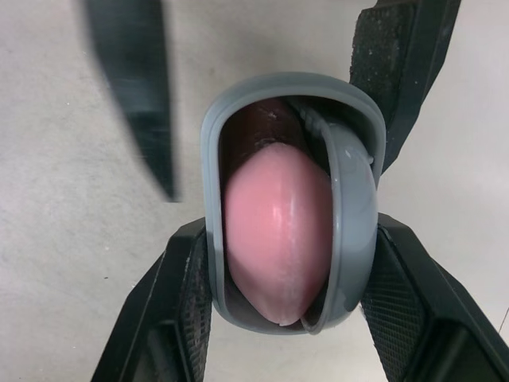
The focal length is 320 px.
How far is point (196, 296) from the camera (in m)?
0.07
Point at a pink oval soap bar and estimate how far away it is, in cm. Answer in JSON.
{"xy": [278, 195], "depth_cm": 6.3}
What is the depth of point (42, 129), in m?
0.13
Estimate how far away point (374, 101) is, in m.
0.08
